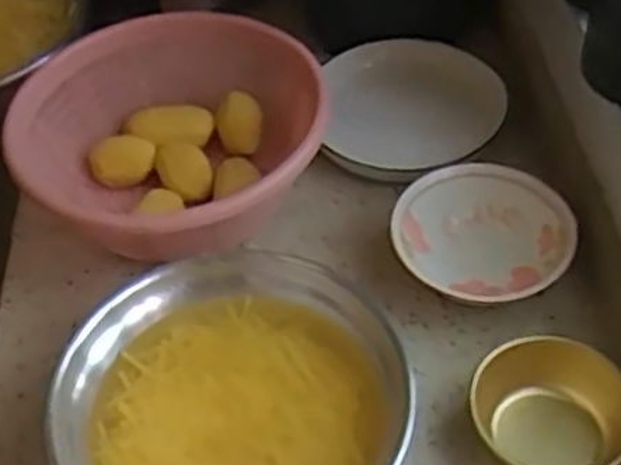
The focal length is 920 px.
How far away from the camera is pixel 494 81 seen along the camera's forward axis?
37.58 inches

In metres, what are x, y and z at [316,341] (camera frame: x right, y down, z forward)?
(0.004, 0.085, 0.721)

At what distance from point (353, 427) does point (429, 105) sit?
40.9cm

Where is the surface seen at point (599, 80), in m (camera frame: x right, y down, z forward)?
(0.239, -0.126, 0.768)

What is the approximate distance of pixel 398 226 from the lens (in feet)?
2.610

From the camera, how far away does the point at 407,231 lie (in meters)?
0.798

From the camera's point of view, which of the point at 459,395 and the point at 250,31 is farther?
the point at 250,31

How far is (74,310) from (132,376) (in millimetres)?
133

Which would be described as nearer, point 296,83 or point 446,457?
point 446,457

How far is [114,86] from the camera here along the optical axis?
914 millimetres

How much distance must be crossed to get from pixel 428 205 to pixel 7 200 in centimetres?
45.3

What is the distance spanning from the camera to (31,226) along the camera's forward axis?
2.847 ft

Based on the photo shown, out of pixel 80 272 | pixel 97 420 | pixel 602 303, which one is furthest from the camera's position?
pixel 80 272

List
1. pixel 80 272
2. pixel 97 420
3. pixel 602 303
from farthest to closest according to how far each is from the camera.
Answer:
pixel 80 272 > pixel 602 303 > pixel 97 420

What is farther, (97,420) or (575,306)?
(575,306)

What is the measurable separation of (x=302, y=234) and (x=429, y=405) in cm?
21.1

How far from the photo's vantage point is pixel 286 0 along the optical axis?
4.457 feet

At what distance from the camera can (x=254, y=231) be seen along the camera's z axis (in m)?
0.883

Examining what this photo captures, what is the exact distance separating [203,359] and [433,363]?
189 mm

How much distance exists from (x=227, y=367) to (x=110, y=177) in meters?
0.276

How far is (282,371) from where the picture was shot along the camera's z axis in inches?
27.81

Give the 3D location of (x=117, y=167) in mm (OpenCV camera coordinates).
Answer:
(-189, -64, 886)

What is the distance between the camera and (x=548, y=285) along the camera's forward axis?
29.69 inches
